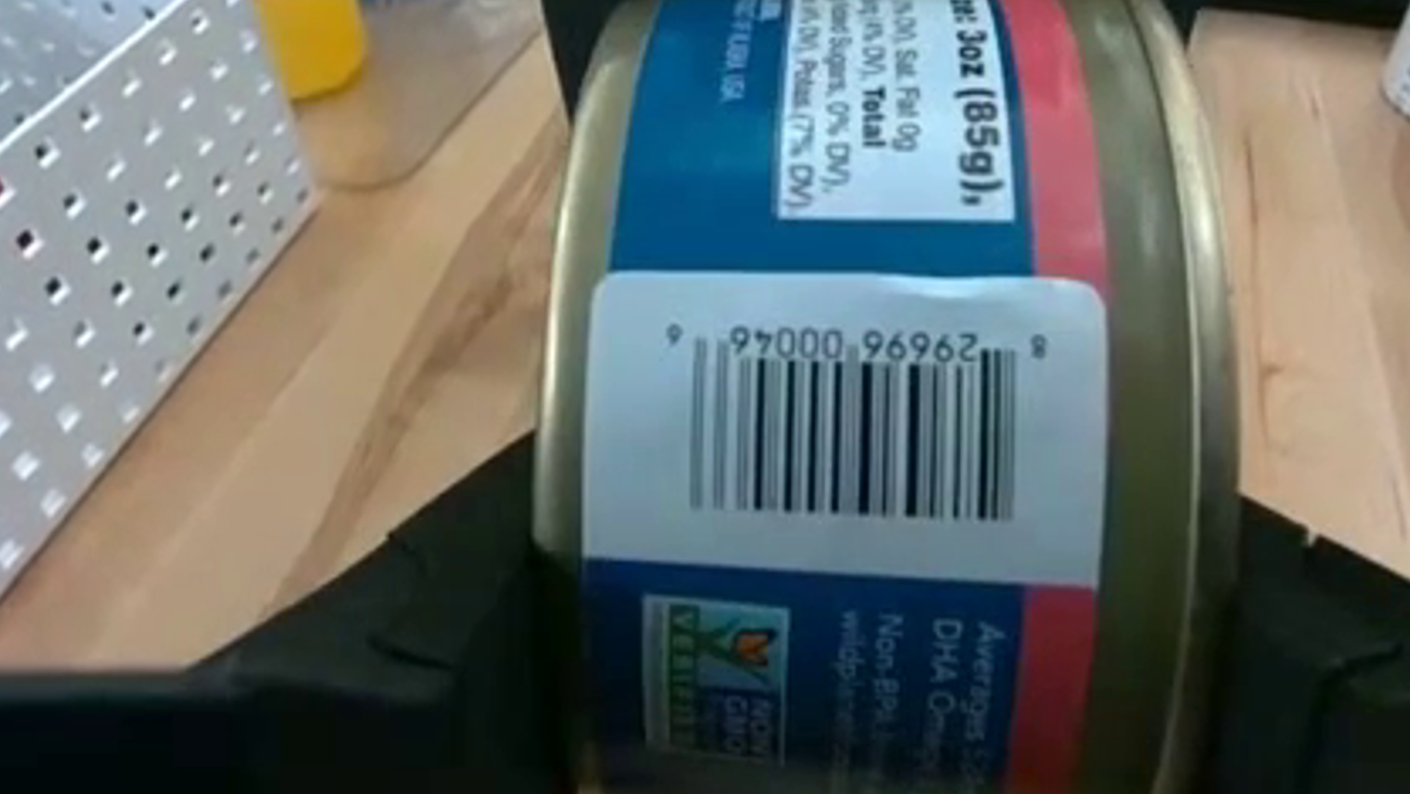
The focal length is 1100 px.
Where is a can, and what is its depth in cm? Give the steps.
Pixel: (890, 478)
Edge pixels: (542, 408), (1235, 408)
Size in pixels = 1235 - 542 = 693 px
True size ~ 4.5 cm
Depth = focal length * true size / size in pixels = 1100 * 4.5 / 693 = 7.1 cm
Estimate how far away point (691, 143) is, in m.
0.078
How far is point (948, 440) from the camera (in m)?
0.069
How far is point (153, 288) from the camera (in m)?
0.389
